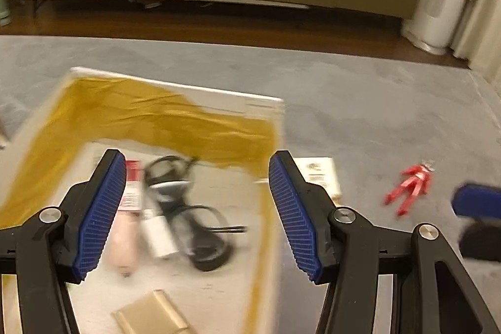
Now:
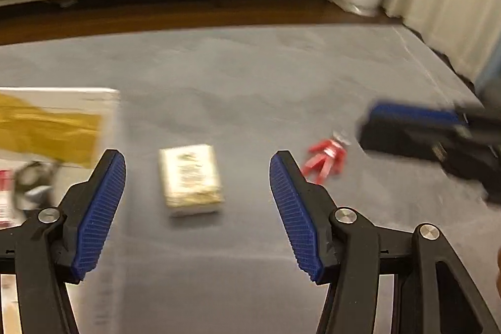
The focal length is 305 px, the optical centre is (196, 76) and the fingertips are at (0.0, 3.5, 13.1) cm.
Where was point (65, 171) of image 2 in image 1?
[199, 168]
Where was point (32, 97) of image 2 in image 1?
[194, 95]
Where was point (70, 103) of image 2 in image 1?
[233, 106]
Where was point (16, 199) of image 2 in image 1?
[147, 190]
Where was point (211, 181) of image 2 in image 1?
[334, 188]
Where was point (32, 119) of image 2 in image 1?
[184, 116]
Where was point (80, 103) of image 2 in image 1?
[244, 107]
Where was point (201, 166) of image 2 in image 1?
[324, 175]
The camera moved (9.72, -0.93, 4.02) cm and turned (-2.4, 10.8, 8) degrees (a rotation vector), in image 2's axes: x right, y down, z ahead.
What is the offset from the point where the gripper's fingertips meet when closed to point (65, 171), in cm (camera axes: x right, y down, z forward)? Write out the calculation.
Same point in image 1: (199, 168)
Lens distortion: too large to triangulate
Depth by eye ≈ 31.1 cm
Right of the camera ≈ -14.9 cm
Down from the camera ≈ 10.8 cm
From the fingertips = (right, down, depth) − fingertips = (-14.9, 10.8, 31.1) − (0.0, 3.5, 13.1) = (-14.9, 7.3, 18.0) cm
Between the fingers? no
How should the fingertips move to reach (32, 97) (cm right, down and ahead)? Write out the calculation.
Same point in image 1: (194, 95)
Lens distortion: too large to triangulate
Depth by eye ≈ 25.2 cm
Right of the camera ≈ -15.1 cm
Down from the camera ≈ 1.9 cm
From the fingertips = (right, down, depth) − fingertips = (-15.1, 1.9, 25.2) − (0.0, 3.5, 13.1) = (-15.1, -1.6, 12.1) cm
Between the fingers? no
